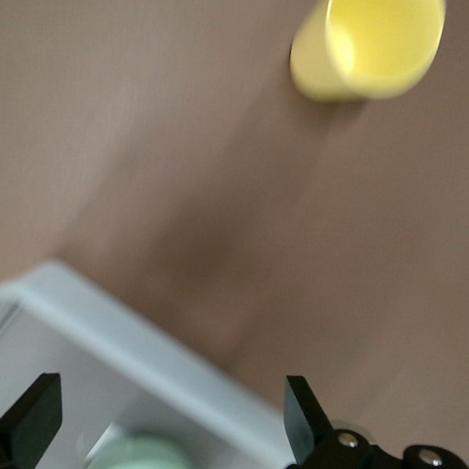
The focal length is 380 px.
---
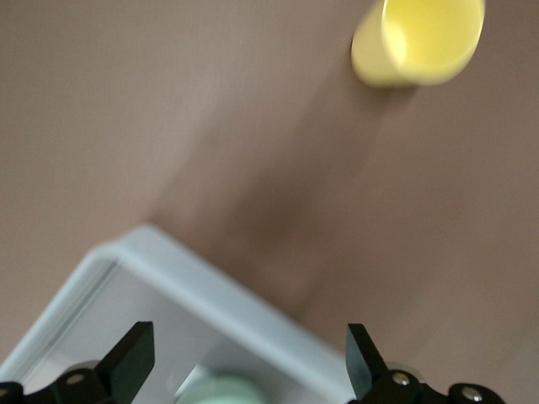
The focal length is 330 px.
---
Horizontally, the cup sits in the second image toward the right.
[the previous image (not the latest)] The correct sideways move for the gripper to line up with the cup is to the right.
